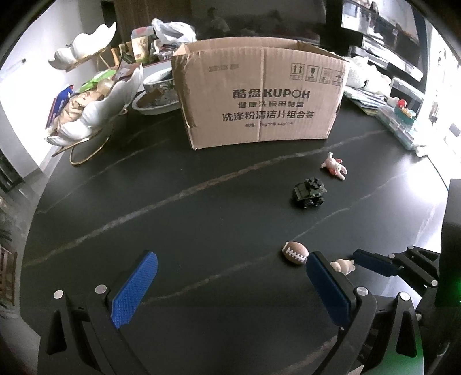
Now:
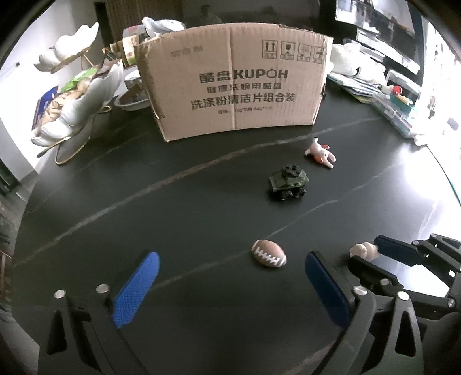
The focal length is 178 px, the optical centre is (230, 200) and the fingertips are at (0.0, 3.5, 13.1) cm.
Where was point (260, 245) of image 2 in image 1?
[290, 246]
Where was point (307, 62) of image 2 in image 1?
[327, 84]
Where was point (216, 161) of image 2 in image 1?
[244, 171]
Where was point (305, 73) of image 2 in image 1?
[324, 94]
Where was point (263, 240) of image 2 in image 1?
[292, 242]
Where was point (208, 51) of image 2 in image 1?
[243, 70]
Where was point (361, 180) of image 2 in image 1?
[368, 190]
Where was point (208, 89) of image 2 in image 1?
[239, 104]
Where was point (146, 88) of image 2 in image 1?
[180, 98]
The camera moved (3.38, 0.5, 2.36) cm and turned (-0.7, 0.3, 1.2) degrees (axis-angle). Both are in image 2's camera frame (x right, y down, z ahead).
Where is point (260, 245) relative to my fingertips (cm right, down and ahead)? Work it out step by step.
Same point in image 1: (290, 246)
Lens distortion: too large to triangulate
Depth ≈ 13.9 cm
Right of the camera = (x − centre x) × depth ÷ focal length = (260 − 230) × 13.9 ÷ 178 = 2.3 cm
Down from the camera = (y − centre y) × depth ÷ focal length = (245 − 200) × 13.9 ÷ 178 = 3.5 cm
Offset = (right, down, depth) − fingertips = (2.3, 3.5, 13.9) − (0.0, 3.5, 13.1) = (2.3, 0.0, 0.8) cm
Between the fingers? maybe
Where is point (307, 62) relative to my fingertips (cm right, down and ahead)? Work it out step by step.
Same point in image 1: (327, 84)
Lens distortion: too large to triangulate
Depth ≈ 14.9 cm
Right of the camera ≈ 9.1 cm
Down from the camera ≈ -16.4 cm
Offset = (right, down, depth) − fingertips = (9.1, -16.4, 14.9) − (0.0, 3.5, 13.1) = (9.1, -19.9, 1.8) cm
Between the fingers? no
